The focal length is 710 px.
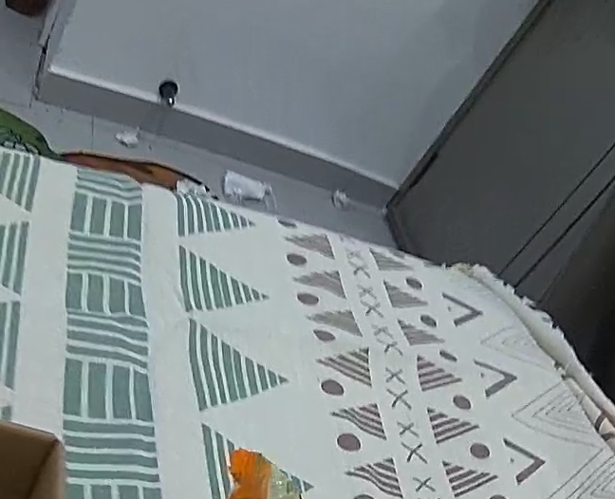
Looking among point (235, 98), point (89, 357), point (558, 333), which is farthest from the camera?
point (235, 98)

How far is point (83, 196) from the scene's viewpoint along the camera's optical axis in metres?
0.518

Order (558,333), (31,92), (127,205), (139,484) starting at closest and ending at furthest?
(139,484)
(127,205)
(558,333)
(31,92)

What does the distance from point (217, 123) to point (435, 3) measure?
0.558m

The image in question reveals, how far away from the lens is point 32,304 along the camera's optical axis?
418mm

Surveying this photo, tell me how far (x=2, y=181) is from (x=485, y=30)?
4.364ft

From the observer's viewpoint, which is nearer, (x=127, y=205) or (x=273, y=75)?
(x=127, y=205)

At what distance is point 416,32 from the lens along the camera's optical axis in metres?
1.535

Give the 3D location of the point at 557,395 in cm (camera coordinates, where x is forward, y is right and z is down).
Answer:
(59.9, 22.7, 12.4)

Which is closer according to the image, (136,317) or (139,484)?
(139,484)

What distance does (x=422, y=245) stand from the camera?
5.556ft

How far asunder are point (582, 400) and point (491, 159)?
989 mm

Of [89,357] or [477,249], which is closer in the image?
[89,357]

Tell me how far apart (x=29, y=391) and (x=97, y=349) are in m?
0.055

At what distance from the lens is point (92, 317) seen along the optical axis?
16.92 inches

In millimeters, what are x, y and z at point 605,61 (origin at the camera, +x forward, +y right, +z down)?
(1315, 601, -399)

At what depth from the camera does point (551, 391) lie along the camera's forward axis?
60.3cm

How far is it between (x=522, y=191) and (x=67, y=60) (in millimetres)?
993

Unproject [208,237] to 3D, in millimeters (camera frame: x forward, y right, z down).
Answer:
(552, -77, -10)

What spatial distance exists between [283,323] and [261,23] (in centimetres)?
108.9

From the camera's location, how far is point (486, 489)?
1.601ft

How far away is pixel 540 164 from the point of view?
140.8cm

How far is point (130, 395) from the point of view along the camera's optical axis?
40.4 cm
